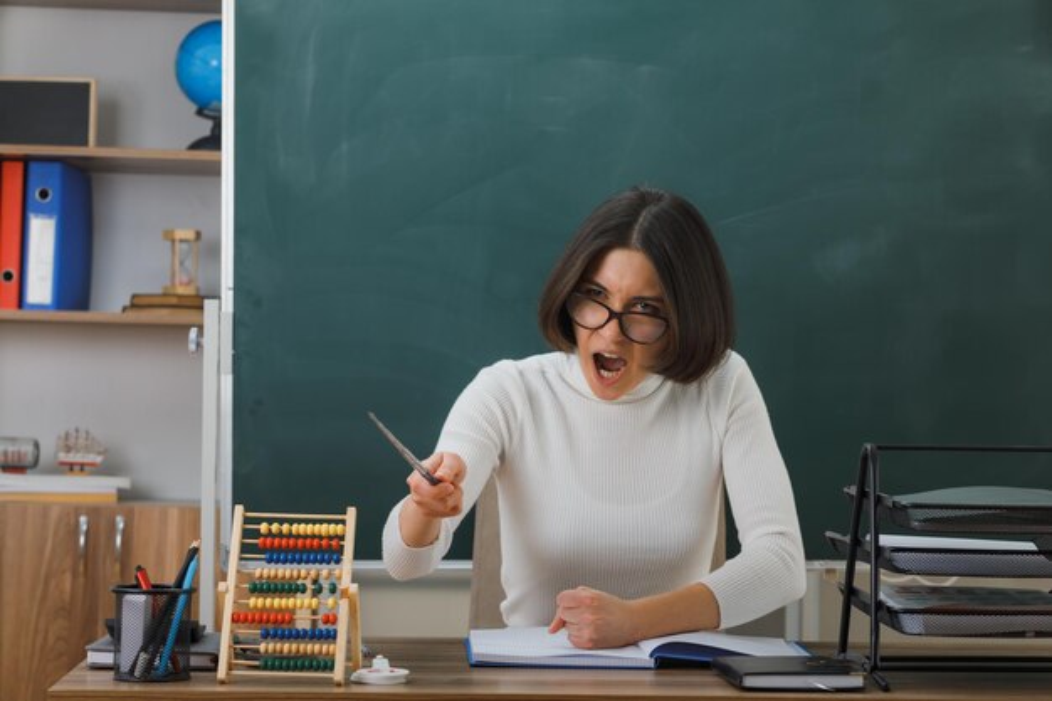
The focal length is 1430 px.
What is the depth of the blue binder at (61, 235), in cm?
344.3
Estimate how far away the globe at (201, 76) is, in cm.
347.7
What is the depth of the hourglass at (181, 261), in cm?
349.8
